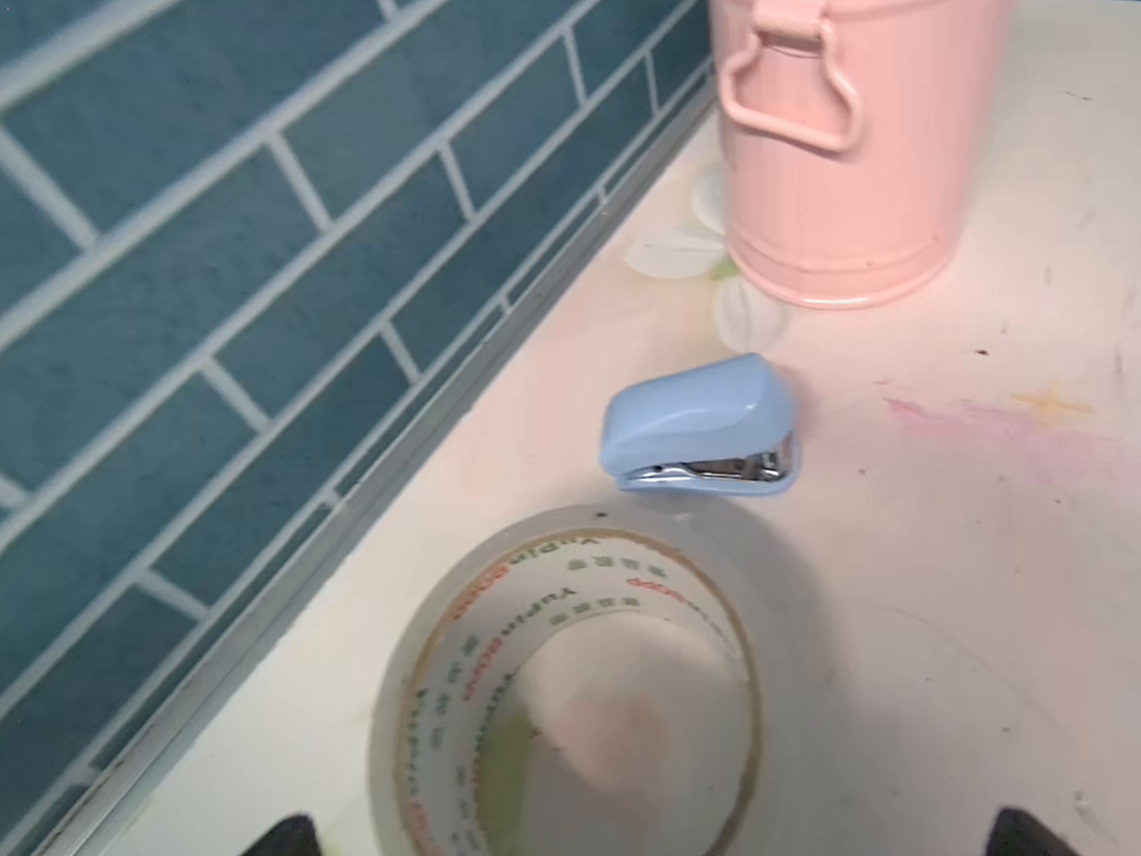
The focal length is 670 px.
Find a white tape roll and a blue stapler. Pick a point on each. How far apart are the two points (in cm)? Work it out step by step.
White tape roll: at (576, 762), depth ≈ 17.9 cm
Blue stapler: at (696, 428), depth ≈ 19.6 cm
Offset in the image plane ≈ 8.9 cm
Depth offset = 19.6 − 17.9 = 1.7 cm
Distance = √(offset in the image plane² + depth offset²) = √(8.9² + 1.7²) = 9.1 cm
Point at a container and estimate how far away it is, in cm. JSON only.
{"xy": [856, 22], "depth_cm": 17.8}
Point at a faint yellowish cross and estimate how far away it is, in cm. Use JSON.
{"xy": [1050, 406], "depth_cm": 21.4}
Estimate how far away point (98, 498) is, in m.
0.225
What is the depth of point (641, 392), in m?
0.207
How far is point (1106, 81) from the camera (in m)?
0.300
